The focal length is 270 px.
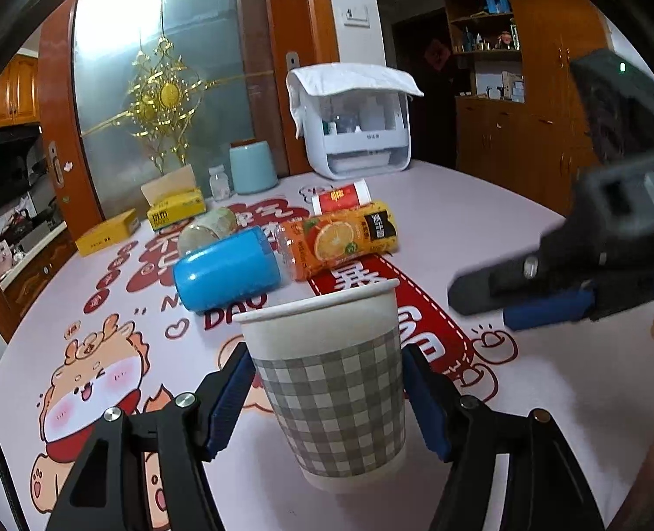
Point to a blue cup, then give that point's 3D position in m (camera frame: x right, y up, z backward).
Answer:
(228,274), at (-0.092, -0.008, -0.239)

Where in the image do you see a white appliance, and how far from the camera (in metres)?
[356,124], 0.588 metres

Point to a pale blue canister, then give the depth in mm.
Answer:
[253, 166], 587 mm

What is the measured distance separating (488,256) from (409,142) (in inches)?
17.84

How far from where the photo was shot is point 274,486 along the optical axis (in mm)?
113

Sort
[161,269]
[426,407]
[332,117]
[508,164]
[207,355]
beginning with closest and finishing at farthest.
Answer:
[426,407]
[207,355]
[161,269]
[332,117]
[508,164]

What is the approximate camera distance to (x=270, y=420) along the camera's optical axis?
0.153m

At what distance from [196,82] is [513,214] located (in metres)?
0.813

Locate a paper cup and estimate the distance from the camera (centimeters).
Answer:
(332, 385), 8.1 centimeters

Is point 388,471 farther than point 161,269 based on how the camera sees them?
No

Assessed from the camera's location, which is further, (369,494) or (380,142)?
(380,142)

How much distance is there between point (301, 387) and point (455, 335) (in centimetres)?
16.4

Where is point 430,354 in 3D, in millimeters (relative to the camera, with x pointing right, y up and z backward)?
(80, -67, -187)

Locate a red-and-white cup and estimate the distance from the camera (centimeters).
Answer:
[343,196], 34.8 centimeters

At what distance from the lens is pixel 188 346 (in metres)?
0.216

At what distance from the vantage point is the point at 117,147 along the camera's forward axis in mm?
532

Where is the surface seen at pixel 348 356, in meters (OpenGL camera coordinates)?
(0.007, -0.029, -0.082)

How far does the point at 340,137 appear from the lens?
555 millimetres

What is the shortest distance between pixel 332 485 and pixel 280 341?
0.072 meters

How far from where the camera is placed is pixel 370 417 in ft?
0.279

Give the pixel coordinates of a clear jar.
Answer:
[206,231]

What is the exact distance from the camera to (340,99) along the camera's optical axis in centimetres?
53.2

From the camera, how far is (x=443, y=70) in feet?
6.865
